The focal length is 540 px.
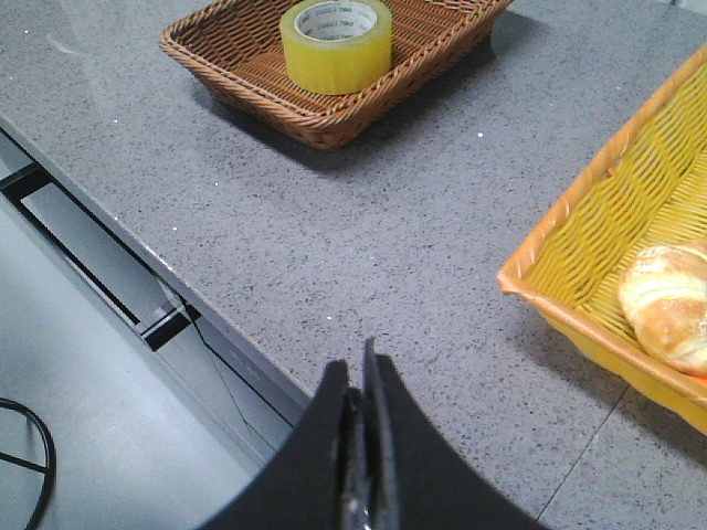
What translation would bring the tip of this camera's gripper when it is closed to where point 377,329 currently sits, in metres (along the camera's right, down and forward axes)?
(0.016, 0.022, 0.261)

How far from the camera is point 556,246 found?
338 millimetres

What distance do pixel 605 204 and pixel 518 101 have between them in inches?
7.78

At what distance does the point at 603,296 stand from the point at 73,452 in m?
1.23

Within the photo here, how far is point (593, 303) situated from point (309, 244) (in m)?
0.21

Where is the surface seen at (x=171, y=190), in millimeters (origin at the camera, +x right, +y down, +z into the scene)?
(-158, -55, 485)

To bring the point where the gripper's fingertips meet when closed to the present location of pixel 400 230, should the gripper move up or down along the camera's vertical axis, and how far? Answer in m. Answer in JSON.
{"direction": "up", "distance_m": 0.050}

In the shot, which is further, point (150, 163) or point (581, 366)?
point (150, 163)

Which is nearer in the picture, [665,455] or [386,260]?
[665,455]

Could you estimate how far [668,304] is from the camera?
31.1 centimetres

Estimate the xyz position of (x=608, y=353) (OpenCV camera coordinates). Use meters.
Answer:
(0.135, 0.053, 0.288)

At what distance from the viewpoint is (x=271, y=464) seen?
0.08 m

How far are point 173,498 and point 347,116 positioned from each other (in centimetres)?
100.0

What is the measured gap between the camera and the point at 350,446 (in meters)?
0.09

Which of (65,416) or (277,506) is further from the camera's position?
(65,416)

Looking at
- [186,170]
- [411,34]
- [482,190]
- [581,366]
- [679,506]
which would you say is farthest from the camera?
[411,34]

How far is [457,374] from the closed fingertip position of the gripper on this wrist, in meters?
0.25

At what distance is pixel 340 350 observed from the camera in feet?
1.21

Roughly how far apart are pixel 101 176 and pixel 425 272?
1.028 ft

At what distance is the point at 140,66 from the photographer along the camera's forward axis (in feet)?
2.06

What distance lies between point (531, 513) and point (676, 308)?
0.14 meters

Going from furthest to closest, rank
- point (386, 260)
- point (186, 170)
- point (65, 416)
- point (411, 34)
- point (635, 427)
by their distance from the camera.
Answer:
point (65, 416) → point (411, 34) → point (186, 170) → point (386, 260) → point (635, 427)

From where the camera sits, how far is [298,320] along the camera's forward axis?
0.39 m

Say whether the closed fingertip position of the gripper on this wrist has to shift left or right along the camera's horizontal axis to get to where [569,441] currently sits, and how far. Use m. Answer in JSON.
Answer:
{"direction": "right", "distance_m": 0.125}

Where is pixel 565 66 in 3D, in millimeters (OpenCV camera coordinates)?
(223, -193, 570)

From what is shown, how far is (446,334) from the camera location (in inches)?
14.62

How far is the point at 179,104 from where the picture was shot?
1.880 ft
